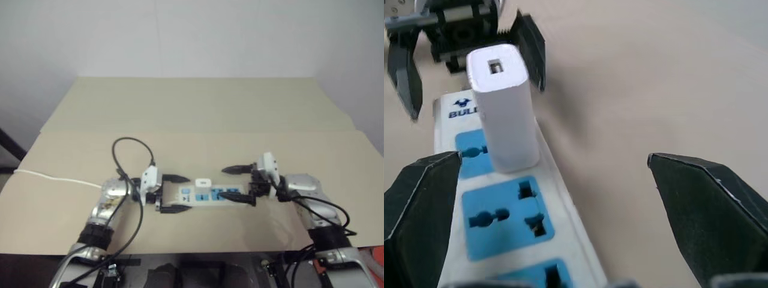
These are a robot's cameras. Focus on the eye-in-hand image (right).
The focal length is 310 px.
Measured across, the charger at (x=504, y=114) comes to 2.3 centimetres.
The longest measurement of the charger at (x=504, y=114) is around 6.1 centimetres.
The blue sockets at (x=505, y=214) lies at a distance from the charger at (x=504, y=114) of about 4.4 centimetres.
